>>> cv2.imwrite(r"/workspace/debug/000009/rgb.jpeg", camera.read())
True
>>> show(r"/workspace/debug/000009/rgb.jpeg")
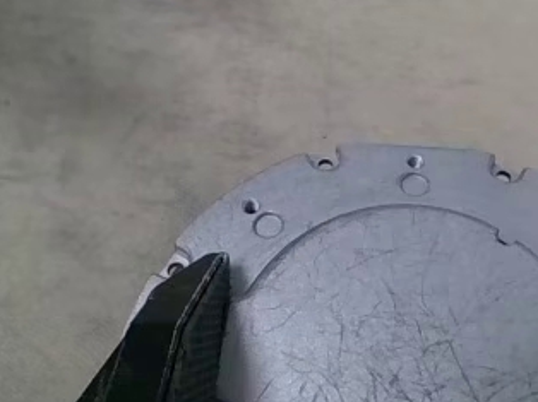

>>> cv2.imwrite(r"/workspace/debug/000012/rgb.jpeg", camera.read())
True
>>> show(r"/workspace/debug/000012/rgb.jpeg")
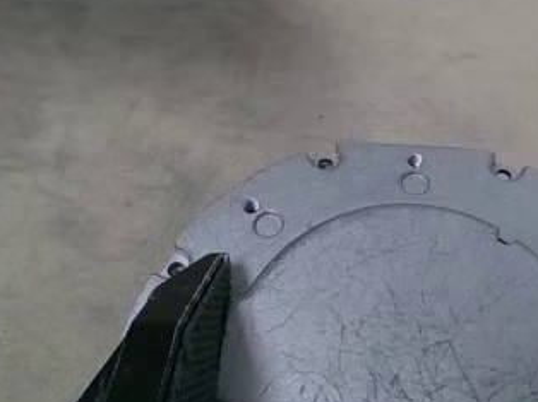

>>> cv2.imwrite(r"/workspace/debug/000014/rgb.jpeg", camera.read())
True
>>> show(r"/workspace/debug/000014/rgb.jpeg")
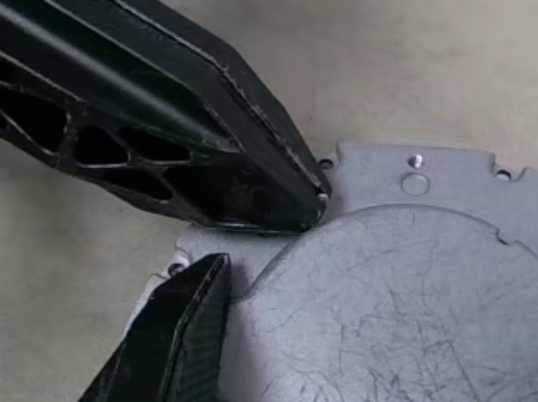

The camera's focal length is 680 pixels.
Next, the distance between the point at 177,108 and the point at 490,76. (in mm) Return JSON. {"answer_mm": 104}
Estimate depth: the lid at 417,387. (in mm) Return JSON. {"answer_mm": 89}
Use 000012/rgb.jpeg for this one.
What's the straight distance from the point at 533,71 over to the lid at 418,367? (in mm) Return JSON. {"answer_mm": 113}
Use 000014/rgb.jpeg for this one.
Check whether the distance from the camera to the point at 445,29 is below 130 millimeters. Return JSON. {"answer": false}
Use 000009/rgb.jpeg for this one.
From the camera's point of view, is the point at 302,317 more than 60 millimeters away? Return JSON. {"answer": true}
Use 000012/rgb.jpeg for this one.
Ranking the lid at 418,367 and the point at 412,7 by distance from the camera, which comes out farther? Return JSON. {"answer": "point at 412,7"}
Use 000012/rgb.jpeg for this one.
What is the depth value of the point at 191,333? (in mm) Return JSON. {"answer_mm": 85}
